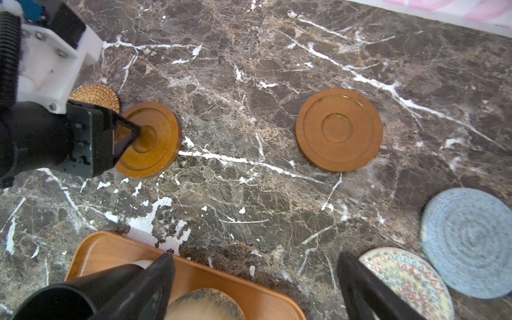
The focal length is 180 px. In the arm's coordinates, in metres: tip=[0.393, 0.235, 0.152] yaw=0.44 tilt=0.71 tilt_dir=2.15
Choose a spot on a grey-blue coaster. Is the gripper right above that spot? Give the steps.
Grey-blue coaster: at (466, 223)
Going straight down, the gripper lands at: (265, 228)
Gap right in the picture ~ 0.229 m
Gap up in the picture ~ 0.007 m
Picture right, in the arm's axes = (cos(yaw), sin(yaw)) = (cos(0.44), sin(0.44)) = (0.905, 0.426)
Picture up, in the arm's axes = (-sin(yaw), cos(yaw)) = (-0.426, 0.905)
Move = gap right * picture right + gap up * picture up = 0.229 * (0.905, 0.426) + 0.007 * (-0.426, 0.905) = (0.204, 0.104) m
Goal = tip + move = (0.393, 0.235) + (0.204, 0.104) = (0.597, 0.339) m
Distance to move = sqrt(0.204**2 + 0.104**2) = 0.229 m
Lined up (within 0.02 m)? 0.229 >= 0.02, so no
